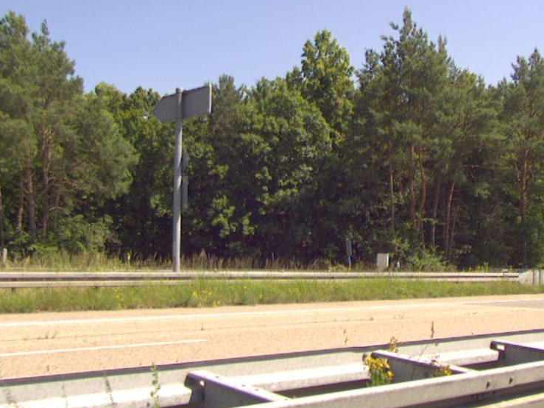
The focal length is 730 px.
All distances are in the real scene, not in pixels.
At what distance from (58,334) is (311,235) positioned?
38269mm

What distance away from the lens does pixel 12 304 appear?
14.3 metres

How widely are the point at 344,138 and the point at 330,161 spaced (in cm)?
289

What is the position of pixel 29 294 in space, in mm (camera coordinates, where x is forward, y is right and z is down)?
(15079, -5104, 1843)

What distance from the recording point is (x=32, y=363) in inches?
288

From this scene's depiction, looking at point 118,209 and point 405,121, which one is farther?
point 118,209

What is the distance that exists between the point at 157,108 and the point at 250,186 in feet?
91.5

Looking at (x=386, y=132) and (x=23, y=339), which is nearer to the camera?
(x=23, y=339)

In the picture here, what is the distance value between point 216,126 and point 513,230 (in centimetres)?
2183

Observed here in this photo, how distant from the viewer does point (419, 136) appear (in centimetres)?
4173

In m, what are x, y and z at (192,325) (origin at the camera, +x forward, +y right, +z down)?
(11.97, -1.32, 1.93)

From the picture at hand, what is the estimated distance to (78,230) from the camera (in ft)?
152

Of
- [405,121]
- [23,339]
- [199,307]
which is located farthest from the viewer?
[405,121]

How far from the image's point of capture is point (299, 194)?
1856 inches

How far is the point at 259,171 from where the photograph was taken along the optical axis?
47195mm

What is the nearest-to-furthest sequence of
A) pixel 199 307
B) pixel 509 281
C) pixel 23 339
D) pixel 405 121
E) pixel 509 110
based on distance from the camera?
1. pixel 23 339
2. pixel 199 307
3. pixel 509 281
4. pixel 405 121
5. pixel 509 110

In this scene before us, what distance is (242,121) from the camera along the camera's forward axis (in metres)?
47.9

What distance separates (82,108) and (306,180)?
63.0 feet

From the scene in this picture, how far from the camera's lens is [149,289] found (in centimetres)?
1679

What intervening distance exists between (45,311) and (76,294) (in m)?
0.91

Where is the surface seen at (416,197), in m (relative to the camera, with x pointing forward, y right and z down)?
(55.27, 10.71, -0.47)

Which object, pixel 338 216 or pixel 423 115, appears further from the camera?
pixel 338 216

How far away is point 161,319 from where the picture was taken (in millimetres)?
12992
